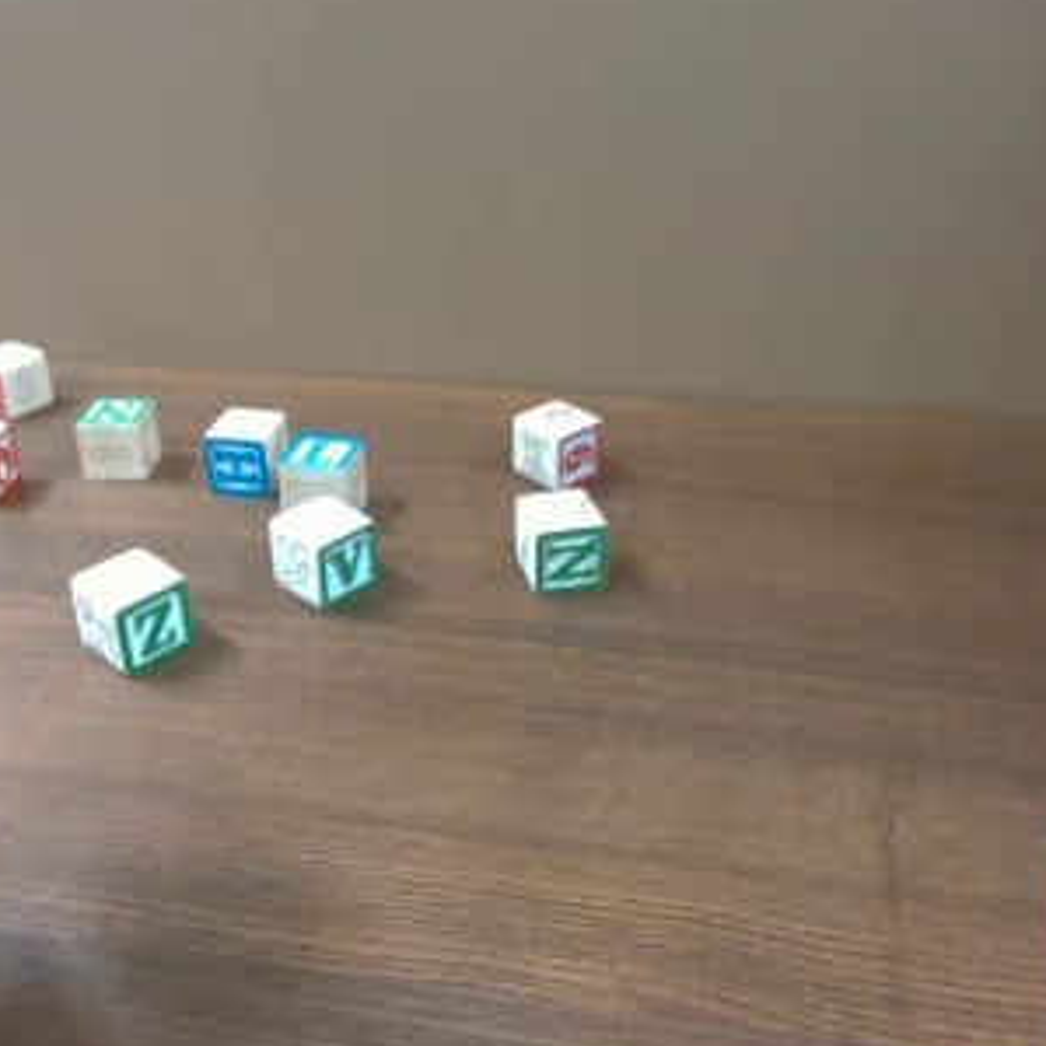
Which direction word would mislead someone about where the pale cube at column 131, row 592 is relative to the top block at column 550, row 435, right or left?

right

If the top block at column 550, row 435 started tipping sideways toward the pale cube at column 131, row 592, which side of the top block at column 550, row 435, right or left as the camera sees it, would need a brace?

left

